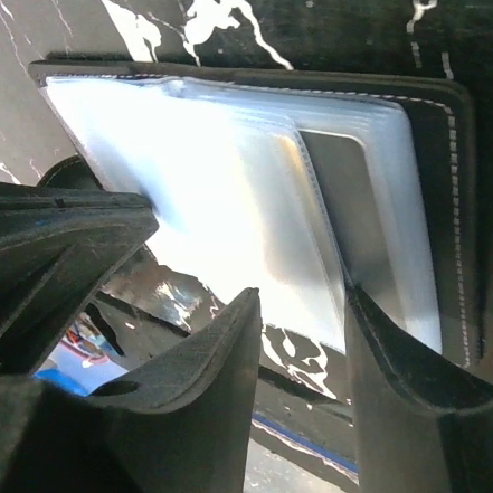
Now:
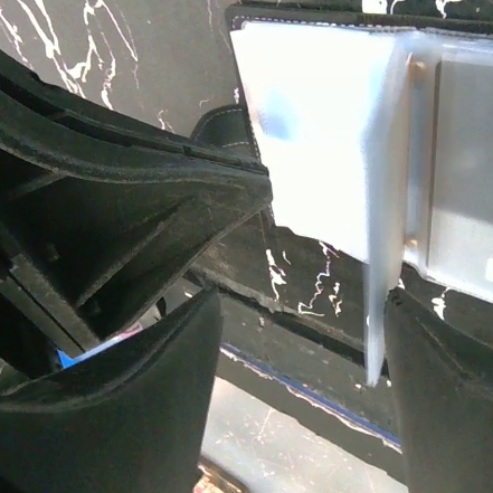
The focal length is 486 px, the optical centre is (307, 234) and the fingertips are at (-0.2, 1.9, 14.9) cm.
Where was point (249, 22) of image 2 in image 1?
[51, 78]
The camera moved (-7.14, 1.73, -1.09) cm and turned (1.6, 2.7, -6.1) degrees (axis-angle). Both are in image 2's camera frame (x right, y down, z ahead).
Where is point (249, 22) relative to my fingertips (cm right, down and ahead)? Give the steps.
In image 1: (51, 78)
Lens distortion: small
Without the rotation = (51, 78) rotated by (-1.6, -2.7, 6.1) degrees = (41, 61)
Parallax in x = 41 - 249 = -208 px
Pixels from centre = 41 - 307 = -266 px
Depth = (focal length * move right - pixels from centre * move ahead) / parallax = (486 * (-7.14) - (-266) * (-1.09)) / (-208) = (-3470.04 - 289.94) / (-208) = -3759.98 / (-208) = 18.1 cm
Right of the camera = (x - centre x) * depth / focal length = (249 - 307) * 18.1 / 486 = -2.2 cm
Down from the camera = (y - centre y) * depth / focal length = (22 - 234) * 18.1 / 486 = -7.9 cm
Offset = (right, down, depth) - fingertips = (-2.2, -7.9, 18.1) - (-0.2, 1.9, 14.9) = (-2.0, -9.8, 3.2) cm
Between the fingers? no
